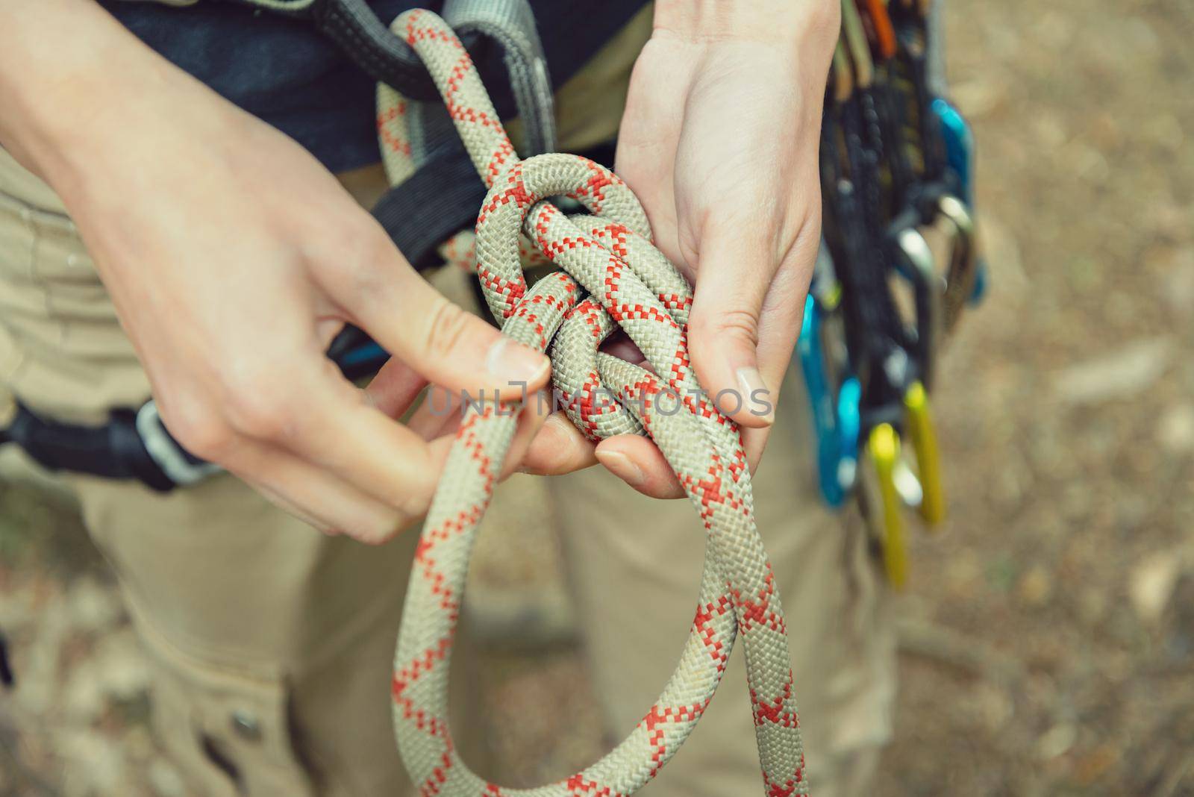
> Compute the depth of the harness buckle in camera coordinates. No need to be exact.
approximately 55 centimetres
> Guess how far the yellow carabiner at 889,502 is from the lens. No need to be exact.
approximately 67 centimetres
> Nearer to camera: point 460,92, or the blue carabiner at 821,404?
point 460,92
> Give me the direct distance from the harness buckle at 170,450 to the blue carabiner at 821,404. No need to be exact.
approximately 28 centimetres
> Tell me the distance from the camera to point 579,16. No need to be exact.
approximately 56 centimetres
